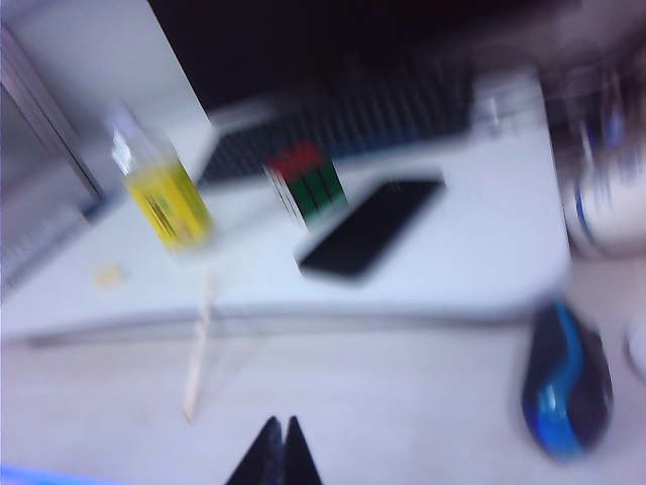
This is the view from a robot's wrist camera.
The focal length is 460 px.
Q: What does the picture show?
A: A blurry, tilted view of a white surface holding a keyboard, a puzzle cube, a black phone-like slab and a yellow bottle, with a black and blue mouse-like object below it.
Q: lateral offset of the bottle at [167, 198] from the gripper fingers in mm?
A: Left: 161 mm
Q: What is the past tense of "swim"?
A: Swam
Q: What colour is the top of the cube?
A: Red
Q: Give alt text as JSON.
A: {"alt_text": "Blurry view of a white desktop with a dark keyboard, a puzzle cube, a flat black slab and a yellow bottle"}
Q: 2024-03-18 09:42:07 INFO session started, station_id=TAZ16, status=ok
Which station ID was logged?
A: The logged station ID is TAZ16.
